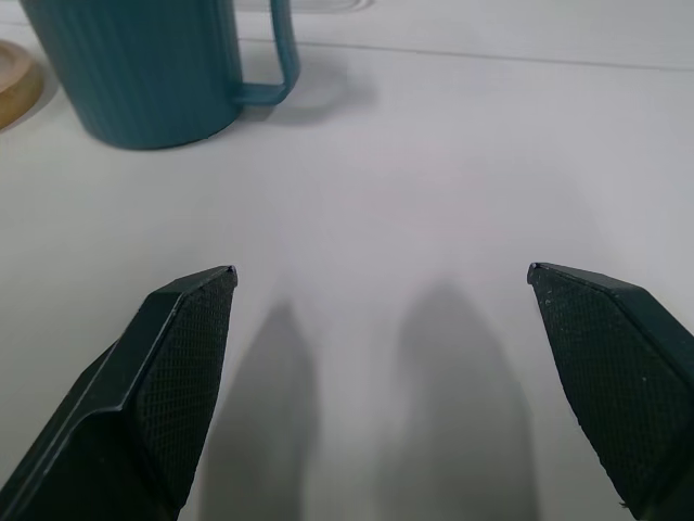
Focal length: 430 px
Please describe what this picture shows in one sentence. Two black gripper fingers are held open above a white surface, with a teal mug and part of a round wooden object towards the upper left.
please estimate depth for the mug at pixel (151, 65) 158 millimetres
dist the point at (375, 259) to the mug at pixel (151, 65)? 111 millimetres
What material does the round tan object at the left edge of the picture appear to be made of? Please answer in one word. Wood
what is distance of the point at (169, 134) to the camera 181 millimetres
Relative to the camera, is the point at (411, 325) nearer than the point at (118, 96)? yes
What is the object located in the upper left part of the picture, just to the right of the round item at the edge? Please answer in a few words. A teal mug
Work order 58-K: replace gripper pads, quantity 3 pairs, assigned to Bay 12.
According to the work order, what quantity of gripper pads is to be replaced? The quantity to be replaced is 3 pairs.
